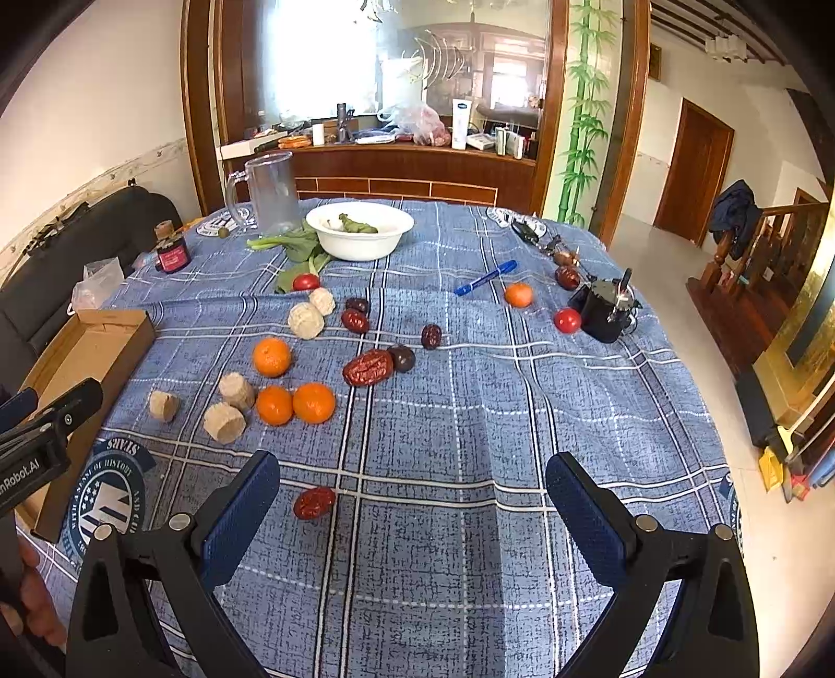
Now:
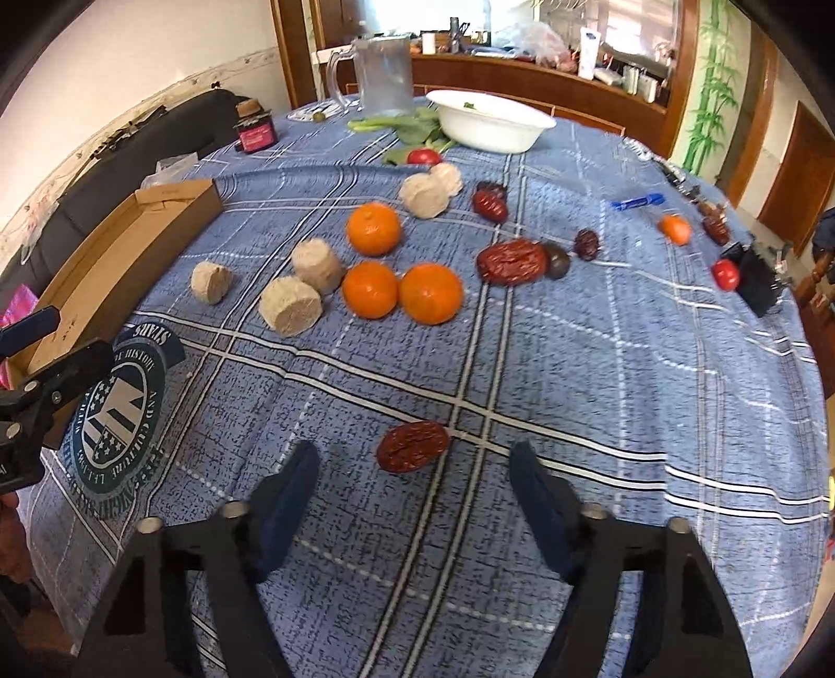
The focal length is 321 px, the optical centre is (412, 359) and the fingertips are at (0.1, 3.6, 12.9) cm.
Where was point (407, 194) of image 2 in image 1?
[292, 324]
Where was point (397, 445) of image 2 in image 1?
[304, 503]
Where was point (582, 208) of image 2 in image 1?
[430, 303]
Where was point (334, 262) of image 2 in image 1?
[248, 388]
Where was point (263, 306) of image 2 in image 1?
[207, 426]
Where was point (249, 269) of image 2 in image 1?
[188, 393]
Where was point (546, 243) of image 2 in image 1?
[395, 346]
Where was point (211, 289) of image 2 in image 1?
[165, 413]
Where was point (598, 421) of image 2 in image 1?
[439, 467]
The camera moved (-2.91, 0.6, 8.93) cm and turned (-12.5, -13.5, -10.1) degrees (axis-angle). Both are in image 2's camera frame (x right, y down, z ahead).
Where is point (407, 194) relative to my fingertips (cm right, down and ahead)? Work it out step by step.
In image 1: (292, 324)
Lens distortion: too large to triangulate
Estimated depth ~ 21.3 cm
Right of the camera ~ -0.4 cm
Down from the camera ~ -12.1 cm
Offset = (right, down, depth) - fingertips = (-0.4, -12.1, 21.3) - (0.1, 3.6, 12.9) = (-0.5, -15.7, 8.4) cm
Would the fingertips close on that exact spot? no
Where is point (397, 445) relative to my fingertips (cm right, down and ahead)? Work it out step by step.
In image 1: (304, 503)
Lens distortion: too large to triangulate
Estimated depth ~ 12.5 cm
Right of the camera = (x - centre x) * depth / focal length = (397 - 412) * 12.5 / 321 = -0.6 cm
Down from the camera = (y - centre y) * depth / focal length = (445 - 359) * 12.5 / 321 = 3.3 cm
Offset = (right, down, depth) - fingertips = (-0.6, 3.3, 12.5) - (0.1, 3.6, 12.9) = (-0.7, -0.3, -0.4) cm
Would the fingertips close on that exact spot? yes
